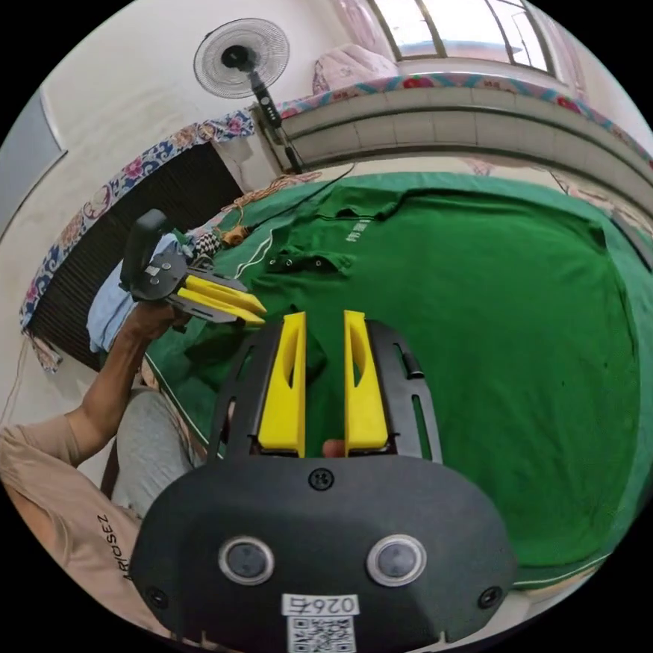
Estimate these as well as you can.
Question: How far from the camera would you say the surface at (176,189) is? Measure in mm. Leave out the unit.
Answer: 818

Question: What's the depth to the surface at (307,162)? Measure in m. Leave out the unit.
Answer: 1.274

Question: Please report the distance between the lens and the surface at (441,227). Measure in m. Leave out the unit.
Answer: 0.342

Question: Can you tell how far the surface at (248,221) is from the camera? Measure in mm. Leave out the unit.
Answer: 718

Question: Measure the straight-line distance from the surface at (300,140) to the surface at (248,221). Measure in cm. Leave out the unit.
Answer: 100.9

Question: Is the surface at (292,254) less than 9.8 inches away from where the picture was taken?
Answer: no

